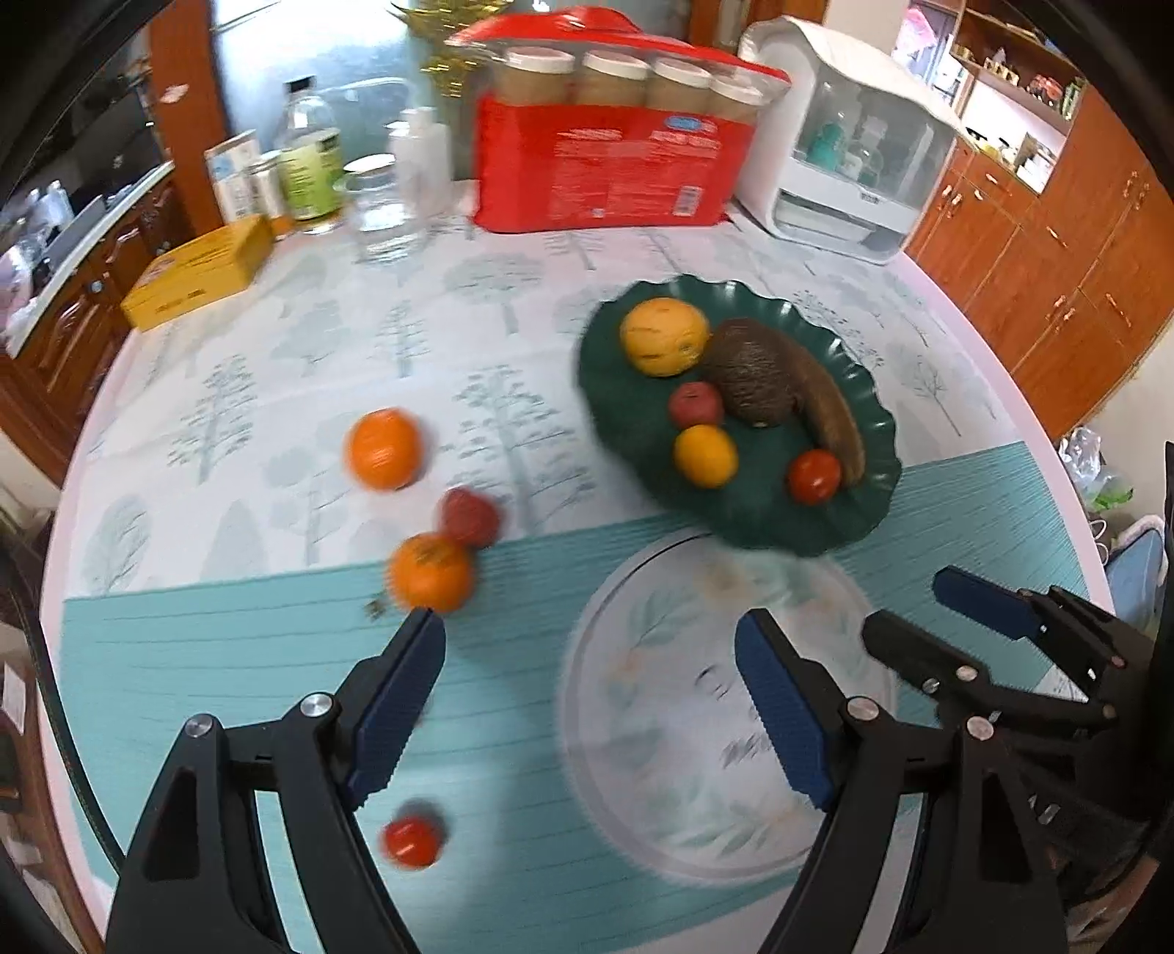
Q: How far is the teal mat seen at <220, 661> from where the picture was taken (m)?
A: 0.181 m.
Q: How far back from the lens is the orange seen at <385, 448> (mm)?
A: 221 mm.
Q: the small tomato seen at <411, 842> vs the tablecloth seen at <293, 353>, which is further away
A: The tablecloth.
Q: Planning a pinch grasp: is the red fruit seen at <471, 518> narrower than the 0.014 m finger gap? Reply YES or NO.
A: NO.
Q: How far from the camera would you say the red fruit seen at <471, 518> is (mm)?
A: 211 mm.
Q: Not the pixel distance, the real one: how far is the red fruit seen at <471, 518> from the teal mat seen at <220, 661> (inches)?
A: 6.9 in.
